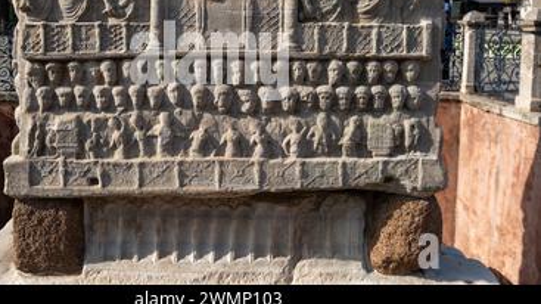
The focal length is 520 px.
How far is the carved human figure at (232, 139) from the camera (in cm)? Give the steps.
Opposite edges: (231, 121), (230, 157)
True span ≈ 23.8 cm
Span in the image = √((231 − 230)² + (157 − 121)²) = 36 px
Depth = focal length × true span ÷ span in the image = 520 × 23.8 ÷ 36 = 343.8 cm
